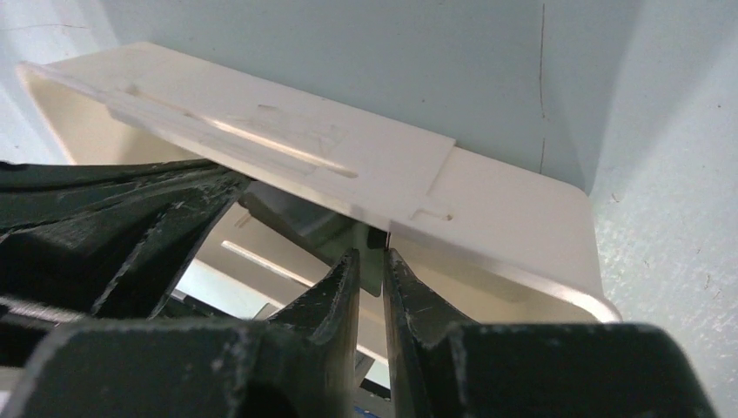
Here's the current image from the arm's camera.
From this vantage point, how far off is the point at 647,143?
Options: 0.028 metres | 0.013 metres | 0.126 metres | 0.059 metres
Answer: 0.126 metres
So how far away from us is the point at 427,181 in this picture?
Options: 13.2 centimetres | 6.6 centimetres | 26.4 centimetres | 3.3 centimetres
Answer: 13.2 centimetres
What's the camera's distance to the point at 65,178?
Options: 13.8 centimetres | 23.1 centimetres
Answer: 13.8 centimetres
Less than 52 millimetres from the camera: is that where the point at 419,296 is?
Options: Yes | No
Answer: No
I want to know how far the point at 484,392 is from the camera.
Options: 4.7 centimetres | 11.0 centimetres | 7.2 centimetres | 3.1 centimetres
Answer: 3.1 centimetres
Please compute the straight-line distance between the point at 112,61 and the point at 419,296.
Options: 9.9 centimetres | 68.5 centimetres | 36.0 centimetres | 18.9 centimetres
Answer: 18.9 centimetres
